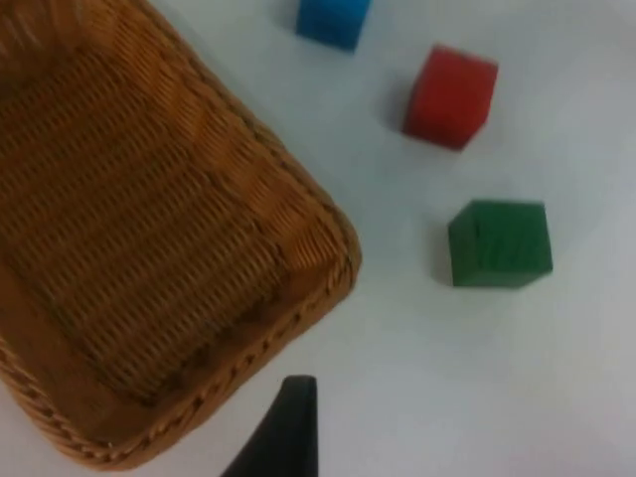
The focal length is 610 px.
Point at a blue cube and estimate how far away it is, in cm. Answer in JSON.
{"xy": [332, 22], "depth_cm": 44.9}
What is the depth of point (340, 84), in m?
0.466
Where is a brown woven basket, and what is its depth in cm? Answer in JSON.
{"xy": [171, 247], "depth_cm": 39.3}
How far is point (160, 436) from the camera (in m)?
0.306
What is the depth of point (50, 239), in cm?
38.5
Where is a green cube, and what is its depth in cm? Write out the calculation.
Pixel: (498, 238)
Edges: (449, 243), (550, 243)
Span in the image = 550 - 449 = 101 px
Actual span ~ 6.7 cm
Depth = focal length * actual span / span in the image = 610 * 6.7 / 101 = 40.5 cm
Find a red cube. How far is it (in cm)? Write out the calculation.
Pixel: (449, 106)
Edges: (436, 143), (466, 54)
Span in the image = sqrt((466 - 436)**2 + (143 - 54)**2) = 94 px
Actual span ~ 6.5 cm
Depth = focal length * actual span / span in the image = 610 * 6.5 / 94 = 42.2 cm
